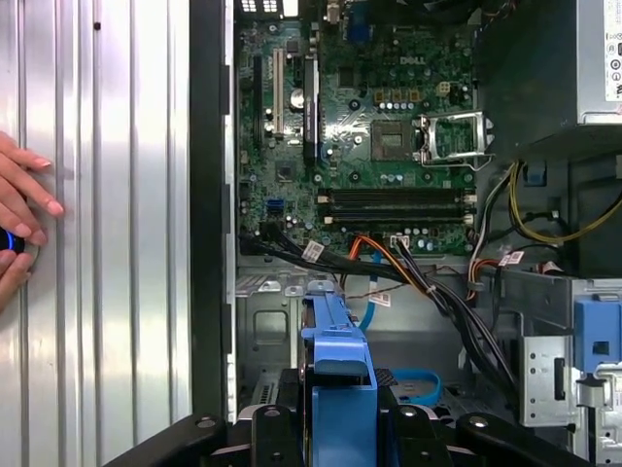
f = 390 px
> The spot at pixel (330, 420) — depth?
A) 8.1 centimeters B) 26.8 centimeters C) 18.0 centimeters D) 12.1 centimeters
D
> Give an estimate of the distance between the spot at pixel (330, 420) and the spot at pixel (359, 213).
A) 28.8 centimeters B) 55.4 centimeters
A
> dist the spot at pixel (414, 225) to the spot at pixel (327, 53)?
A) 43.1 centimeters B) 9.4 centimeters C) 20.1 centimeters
C
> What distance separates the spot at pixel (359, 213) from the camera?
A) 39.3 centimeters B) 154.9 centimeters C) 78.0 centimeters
A
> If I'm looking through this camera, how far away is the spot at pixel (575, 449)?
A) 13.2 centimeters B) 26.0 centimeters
B
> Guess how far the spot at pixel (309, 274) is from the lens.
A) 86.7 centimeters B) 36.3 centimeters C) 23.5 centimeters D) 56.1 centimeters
B
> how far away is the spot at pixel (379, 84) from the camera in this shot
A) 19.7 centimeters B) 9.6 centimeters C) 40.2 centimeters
C
